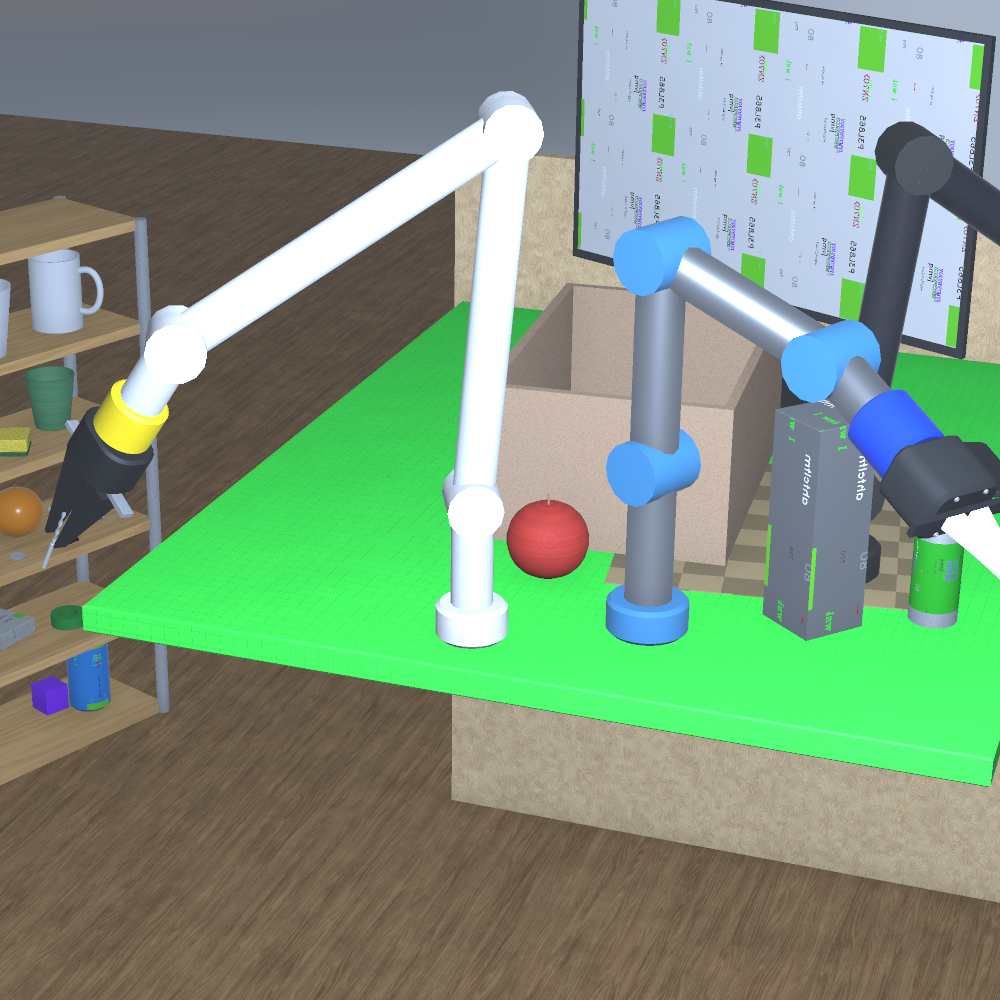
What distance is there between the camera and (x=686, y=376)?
2656mm

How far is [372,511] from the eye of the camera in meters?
2.452

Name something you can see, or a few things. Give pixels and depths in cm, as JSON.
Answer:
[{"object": "box", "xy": [816, 523], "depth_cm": 211.9}]

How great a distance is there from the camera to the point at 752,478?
2.468m

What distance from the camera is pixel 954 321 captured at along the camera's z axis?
102.76 inches

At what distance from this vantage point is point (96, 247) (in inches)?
246.87

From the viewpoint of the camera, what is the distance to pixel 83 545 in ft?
11.483

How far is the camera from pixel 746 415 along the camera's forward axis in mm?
2362

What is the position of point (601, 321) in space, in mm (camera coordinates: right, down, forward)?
(119, -210, 2658)

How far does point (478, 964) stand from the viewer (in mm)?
3062

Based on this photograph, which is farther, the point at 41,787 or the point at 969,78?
the point at 41,787

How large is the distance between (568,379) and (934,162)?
0.664 m

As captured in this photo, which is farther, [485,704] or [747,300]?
[485,704]

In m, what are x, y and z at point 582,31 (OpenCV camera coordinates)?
(0.105, -0.596, 2.879)

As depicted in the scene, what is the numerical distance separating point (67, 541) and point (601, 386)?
82.2cm

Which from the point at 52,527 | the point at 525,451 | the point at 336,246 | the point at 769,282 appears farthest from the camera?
the point at 769,282

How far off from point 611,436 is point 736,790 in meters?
1.131

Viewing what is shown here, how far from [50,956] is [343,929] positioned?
39.9 centimetres
